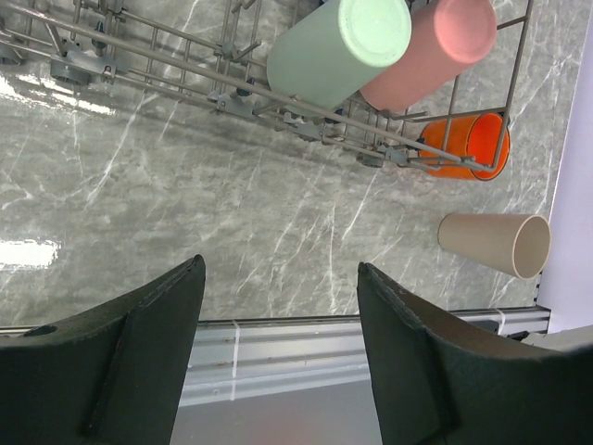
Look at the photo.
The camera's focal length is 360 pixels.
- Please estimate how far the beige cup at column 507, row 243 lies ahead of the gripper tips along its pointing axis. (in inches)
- 7.6 inches
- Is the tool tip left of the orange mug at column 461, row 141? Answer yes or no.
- yes
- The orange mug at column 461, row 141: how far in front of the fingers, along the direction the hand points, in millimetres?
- 289 millimetres
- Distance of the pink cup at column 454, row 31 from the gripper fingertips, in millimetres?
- 261 millimetres
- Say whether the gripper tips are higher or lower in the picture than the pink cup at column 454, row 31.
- lower
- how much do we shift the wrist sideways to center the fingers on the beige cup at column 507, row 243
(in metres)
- right by 0.272 metres
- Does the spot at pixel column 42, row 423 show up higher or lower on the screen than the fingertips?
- lower
